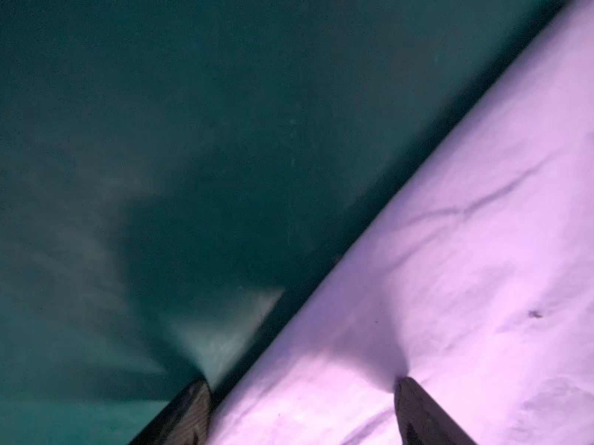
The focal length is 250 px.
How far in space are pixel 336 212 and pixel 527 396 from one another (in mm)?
137

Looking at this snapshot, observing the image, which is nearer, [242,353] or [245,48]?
[245,48]

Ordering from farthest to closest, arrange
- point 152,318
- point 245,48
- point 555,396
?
1. point 555,396
2. point 152,318
3. point 245,48

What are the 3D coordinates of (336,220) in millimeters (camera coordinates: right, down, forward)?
(13, 0, 79)

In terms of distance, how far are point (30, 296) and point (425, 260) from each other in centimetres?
11.5

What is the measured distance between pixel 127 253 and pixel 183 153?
0.102ft

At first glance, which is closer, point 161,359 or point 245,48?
point 245,48

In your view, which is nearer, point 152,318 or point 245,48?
point 245,48

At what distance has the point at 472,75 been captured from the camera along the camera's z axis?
6.6cm

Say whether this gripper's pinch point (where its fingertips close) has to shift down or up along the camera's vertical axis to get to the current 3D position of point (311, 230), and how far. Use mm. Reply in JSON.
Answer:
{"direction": "up", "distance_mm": 50}

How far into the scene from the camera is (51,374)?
3.16 inches

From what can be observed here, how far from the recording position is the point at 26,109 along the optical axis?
2.12 inches

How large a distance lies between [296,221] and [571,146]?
3.26 inches

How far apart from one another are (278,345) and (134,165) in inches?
2.65

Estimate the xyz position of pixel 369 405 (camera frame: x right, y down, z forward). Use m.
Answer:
(0.028, 0.065, 0.092)

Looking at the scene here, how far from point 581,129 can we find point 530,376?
10.7 centimetres

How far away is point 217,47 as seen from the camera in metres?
0.056

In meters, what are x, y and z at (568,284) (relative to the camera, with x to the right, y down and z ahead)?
(0.100, 0.021, 0.087)

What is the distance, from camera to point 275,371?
0.085 m

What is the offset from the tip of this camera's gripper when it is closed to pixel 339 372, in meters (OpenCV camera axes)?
(0.012, -0.003, -0.008)

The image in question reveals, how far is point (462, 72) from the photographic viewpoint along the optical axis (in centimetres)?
6.6

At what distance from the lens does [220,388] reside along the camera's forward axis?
97 millimetres

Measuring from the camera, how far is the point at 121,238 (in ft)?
0.223

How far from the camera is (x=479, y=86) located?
0.067 metres

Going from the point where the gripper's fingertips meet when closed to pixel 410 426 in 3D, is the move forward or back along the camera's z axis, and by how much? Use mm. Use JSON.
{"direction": "back", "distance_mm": 19}

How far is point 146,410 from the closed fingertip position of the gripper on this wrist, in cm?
6.2

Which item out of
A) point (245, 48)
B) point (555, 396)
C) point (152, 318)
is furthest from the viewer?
point (555, 396)
